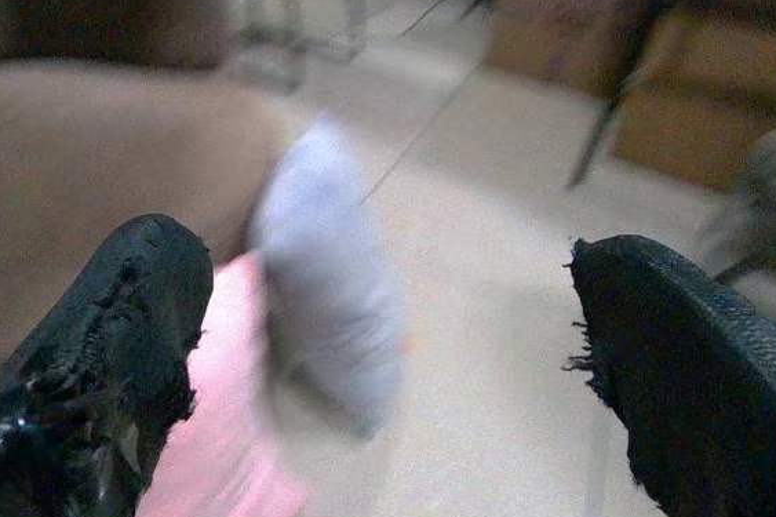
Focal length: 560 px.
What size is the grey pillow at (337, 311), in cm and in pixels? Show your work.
True size ~ 39.7 cm
Edges: (288, 153), (374, 431)
Size in the image = sqrt((374 - 288)**2 + (431 - 153)**2) = 291 px
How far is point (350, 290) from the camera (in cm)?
67.0
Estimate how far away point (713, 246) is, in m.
0.908
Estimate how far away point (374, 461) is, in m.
0.752
